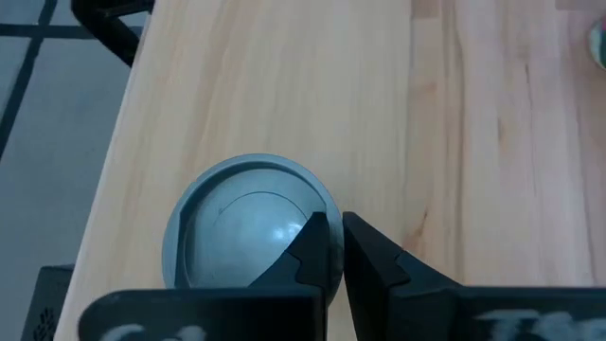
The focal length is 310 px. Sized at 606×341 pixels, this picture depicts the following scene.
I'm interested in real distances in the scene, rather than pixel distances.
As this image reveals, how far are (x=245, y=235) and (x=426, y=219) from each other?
0.14m

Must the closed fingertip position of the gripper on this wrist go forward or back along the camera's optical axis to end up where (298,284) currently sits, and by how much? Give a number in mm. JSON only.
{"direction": "back", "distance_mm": 51}

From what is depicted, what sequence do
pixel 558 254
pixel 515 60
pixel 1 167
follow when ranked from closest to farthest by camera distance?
pixel 558 254 < pixel 515 60 < pixel 1 167

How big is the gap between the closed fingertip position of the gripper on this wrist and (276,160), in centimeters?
3.2

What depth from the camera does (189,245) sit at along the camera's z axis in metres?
0.12

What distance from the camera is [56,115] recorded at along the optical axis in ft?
4.11

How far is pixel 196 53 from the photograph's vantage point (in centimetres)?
21.1

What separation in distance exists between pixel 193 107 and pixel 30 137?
4.888 ft

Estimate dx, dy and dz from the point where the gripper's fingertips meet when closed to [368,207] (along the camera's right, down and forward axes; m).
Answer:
(0.025, 0.000, 0.065)

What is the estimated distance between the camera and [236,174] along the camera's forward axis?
0.12 m

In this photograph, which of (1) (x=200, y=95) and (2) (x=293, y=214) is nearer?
(2) (x=293, y=214)

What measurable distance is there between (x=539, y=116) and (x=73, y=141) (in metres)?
1.48

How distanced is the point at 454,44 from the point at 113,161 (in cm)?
25.9

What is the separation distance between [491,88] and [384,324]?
217 millimetres

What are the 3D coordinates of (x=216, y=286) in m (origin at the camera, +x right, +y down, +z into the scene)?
(-0.033, 0.042, 0.113)

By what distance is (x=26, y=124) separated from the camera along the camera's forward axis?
1267mm

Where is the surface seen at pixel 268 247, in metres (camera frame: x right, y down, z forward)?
(-0.014, 0.027, 0.112)

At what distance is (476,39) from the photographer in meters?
0.23

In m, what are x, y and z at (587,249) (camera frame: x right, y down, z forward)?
(0.174, 0.047, 0.188)

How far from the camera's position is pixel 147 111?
20.7 cm

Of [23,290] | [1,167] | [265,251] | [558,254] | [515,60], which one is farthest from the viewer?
[1,167]

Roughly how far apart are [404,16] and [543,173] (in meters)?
0.14

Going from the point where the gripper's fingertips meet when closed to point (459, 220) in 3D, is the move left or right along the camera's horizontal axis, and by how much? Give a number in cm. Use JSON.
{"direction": "right", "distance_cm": 9.2}

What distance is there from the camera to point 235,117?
196mm

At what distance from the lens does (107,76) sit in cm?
125.7

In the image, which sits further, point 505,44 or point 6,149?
point 6,149

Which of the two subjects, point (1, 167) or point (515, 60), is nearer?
point (515, 60)
